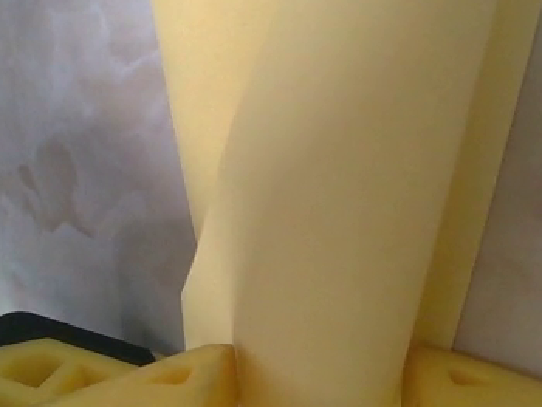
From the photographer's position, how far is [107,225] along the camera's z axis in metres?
0.160

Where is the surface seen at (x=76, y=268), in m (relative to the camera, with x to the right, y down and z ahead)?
(-0.055, 0.018, 0.180)

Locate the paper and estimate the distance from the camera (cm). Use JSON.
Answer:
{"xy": [353, 109], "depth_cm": 8.0}

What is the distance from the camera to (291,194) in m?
0.092

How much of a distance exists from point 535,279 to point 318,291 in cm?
3.1

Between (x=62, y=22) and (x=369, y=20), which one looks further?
(x=62, y=22)

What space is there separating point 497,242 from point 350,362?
2.9 centimetres

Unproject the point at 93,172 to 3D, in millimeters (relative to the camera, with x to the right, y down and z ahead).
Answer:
(-45, -8, 158)

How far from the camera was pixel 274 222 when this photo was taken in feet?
0.316

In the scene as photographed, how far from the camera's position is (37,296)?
0.685 feet

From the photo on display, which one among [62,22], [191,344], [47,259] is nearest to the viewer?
[191,344]

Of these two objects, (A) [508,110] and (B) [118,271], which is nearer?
(A) [508,110]

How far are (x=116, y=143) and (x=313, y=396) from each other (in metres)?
0.077

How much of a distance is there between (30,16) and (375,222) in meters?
0.124

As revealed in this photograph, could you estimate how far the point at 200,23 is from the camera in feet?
0.351

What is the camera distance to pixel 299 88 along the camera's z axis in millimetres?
87

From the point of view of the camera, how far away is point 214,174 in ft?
0.380

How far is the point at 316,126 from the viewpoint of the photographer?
0.281ft
